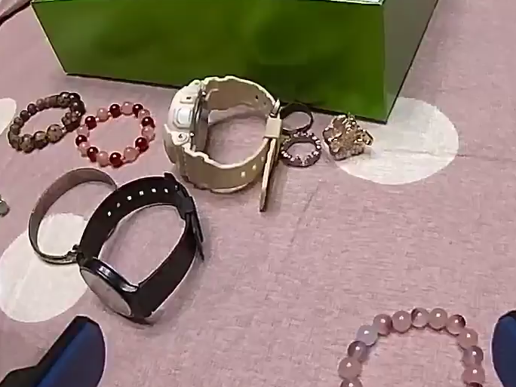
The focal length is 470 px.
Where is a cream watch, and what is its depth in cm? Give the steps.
Position in the image: (187, 126)
Edge pixels: (166, 122), (277, 144)
Apparent size = sqrt((277 - 166)**2 + (144 - 122)**2) = 113 px
Actual size ~ 5.8 cm
Depth = focal length * actual size / apparent size = 470 * 5.8 / 113 = 24.1 cm
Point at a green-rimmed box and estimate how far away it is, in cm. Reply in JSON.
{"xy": [166, 7], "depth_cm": 25.1}
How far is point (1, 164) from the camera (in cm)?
28.6
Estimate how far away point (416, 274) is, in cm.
19.3
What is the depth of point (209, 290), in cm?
20.1
